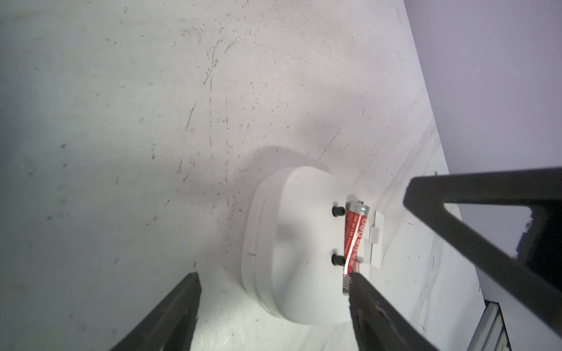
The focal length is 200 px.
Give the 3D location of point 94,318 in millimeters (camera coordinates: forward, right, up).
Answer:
(92, -85, -64)

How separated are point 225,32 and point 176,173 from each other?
0.388 feet

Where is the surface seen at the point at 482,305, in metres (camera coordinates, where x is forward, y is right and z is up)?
(0.371, 0.389, -0.235)

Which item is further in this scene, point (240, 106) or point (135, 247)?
point (240, 106)

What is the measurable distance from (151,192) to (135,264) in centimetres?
3.6

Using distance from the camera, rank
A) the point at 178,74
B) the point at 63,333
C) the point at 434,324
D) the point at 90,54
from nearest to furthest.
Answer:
the point at 63,333 → the point at 90,54 → the point at 178,74 → the point at 434,324

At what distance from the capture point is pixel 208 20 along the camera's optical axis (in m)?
0.156

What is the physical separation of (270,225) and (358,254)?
0.255 feet

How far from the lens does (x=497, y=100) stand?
1.285 feet

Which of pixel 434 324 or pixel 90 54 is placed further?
pixel 434 324

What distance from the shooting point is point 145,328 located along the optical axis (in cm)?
6.1

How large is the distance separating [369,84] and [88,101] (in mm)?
310

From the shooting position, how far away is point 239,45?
6.62 inches

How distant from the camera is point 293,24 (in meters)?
0.214

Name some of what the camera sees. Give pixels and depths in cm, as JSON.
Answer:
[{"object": "alarm", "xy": [289, 243], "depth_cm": 11.3}]

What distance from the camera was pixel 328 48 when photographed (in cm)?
24.5

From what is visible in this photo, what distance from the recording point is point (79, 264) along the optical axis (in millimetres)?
93

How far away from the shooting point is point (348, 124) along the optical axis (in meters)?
0.237
